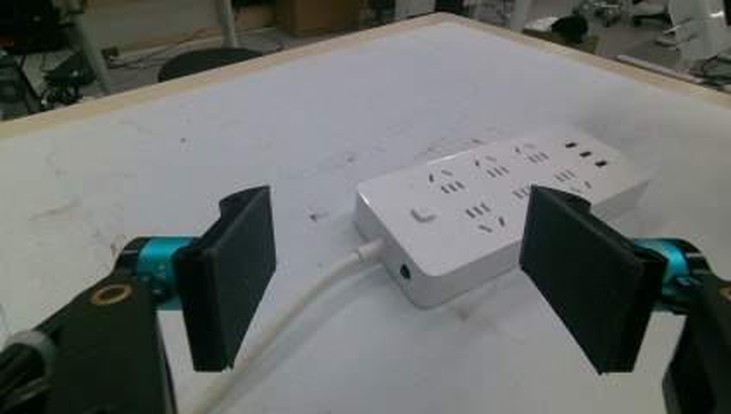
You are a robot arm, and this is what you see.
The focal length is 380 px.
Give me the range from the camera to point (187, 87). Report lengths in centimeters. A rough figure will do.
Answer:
~41 cm
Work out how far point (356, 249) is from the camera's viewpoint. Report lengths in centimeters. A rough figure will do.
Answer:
~22 cm
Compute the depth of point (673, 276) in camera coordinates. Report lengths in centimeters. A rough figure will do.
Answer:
~7 cm
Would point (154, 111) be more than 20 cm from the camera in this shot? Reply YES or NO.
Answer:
YES
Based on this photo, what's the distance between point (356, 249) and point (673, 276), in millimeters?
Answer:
~161 mm
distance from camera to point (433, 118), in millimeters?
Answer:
~382 mm
